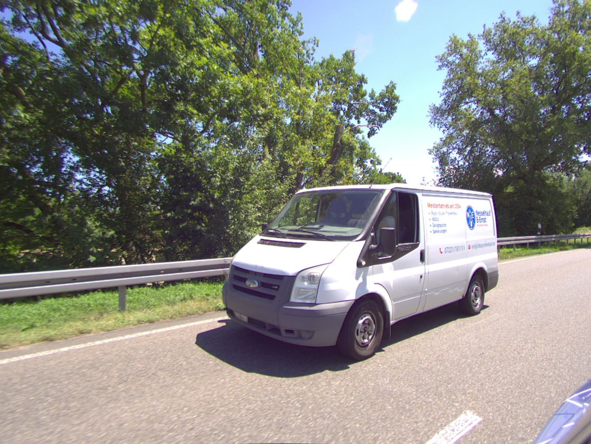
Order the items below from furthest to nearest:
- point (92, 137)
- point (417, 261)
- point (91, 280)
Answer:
point (92, 137) → point (91, 280) → point (417, 261)

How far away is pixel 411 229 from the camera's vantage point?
4.56 meters

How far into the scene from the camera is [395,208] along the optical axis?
4454mm

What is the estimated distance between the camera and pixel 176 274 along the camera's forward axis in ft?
20.7

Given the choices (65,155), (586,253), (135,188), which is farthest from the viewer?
(586,253)

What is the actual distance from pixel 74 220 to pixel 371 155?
81.0 ft

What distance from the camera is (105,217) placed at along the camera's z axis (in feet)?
33.6

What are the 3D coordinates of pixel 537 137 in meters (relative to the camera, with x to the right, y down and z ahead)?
(17.18, -5.80, 26.56)

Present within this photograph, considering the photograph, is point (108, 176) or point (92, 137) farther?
point (108, 176)

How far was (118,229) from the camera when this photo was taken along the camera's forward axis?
31.5 ft

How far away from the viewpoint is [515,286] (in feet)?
27.2

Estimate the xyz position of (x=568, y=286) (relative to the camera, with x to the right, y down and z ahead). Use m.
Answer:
(6.03, 1.37, 8.33)

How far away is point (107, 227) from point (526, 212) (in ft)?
83.6

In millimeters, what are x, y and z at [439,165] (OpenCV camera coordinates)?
(12670, -4741, 32622)

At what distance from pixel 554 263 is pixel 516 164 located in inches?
607

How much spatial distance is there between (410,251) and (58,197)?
885 cm

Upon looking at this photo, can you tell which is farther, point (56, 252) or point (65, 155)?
point (65, 155)

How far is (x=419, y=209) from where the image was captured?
16.9 feet

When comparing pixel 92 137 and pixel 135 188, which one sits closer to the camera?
pixel 92 137

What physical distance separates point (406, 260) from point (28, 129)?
915 cm

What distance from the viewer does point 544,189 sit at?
85.0 ft

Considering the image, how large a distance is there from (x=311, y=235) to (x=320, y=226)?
40cm

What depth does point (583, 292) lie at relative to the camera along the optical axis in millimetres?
7670
